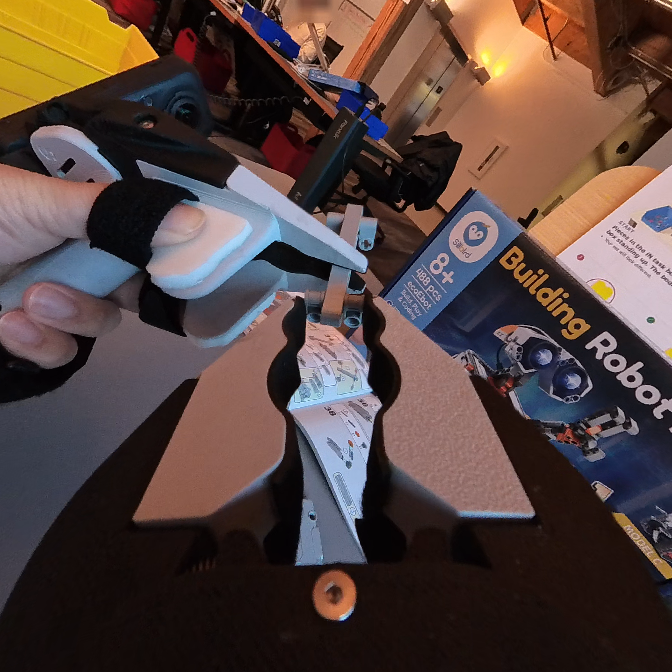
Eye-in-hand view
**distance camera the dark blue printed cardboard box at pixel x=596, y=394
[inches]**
The dark blue printed cardboard box at pixel x=596, y=394 sits about 11.0 in away.

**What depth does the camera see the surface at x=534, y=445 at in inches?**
3.0 in from the camera.

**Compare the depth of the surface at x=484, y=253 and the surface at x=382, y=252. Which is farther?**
The surface at x=382, y=252 is the farther one.

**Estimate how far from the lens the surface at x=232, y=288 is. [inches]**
About 6.8 in from the camera.

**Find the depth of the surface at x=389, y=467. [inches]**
It's about 2.8 in away.

